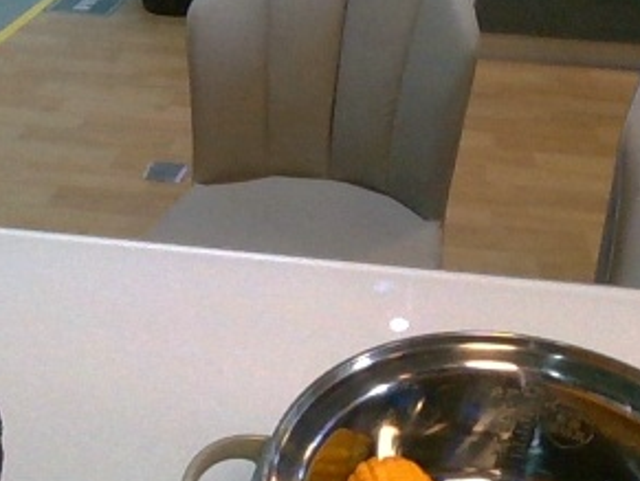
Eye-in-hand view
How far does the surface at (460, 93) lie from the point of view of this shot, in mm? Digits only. 1367
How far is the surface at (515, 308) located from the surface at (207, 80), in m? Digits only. 0.847
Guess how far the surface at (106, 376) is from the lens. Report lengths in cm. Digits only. 66.3
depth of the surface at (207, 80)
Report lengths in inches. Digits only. 57.7
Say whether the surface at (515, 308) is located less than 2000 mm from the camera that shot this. yes
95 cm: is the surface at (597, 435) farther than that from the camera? no
